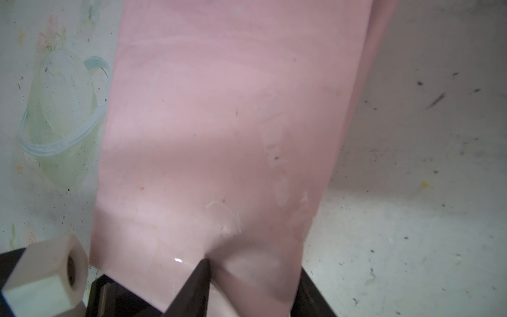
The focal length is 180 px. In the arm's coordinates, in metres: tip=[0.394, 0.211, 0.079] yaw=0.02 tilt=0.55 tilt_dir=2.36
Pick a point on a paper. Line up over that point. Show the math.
Paper: pixel (219, 123)
Where the gripper would land: (246, 269)
Offset right in the image ≈ -0.008 m
Offset up in the image ≈ 0.070 m
Image right, in the arm's axes = (cos(yaw), sin(yaw)) = (cos(0.02), sin(0.02)) = (1.000, 0.020)
Image up, in the arm's axes = (-sin(yaw), cos(yaw)) = (-0.020, 1.000)
Move = offset right × image right + offset up × image up = -0.008 × (1.000, 0.020) + 0.070 × (-0.020, 1.000) = (-0.009, 0.070) m
Goal = tip + move = (0.394, 0.211) + (-0.009, 0.070) = (0.385, 0.281) m
Distance to move = √((-0.009)² + 0.070²) = 0.071 m
Lined up to begin with (within 0.02 m)? 0.071 ≥ 0.02, so no
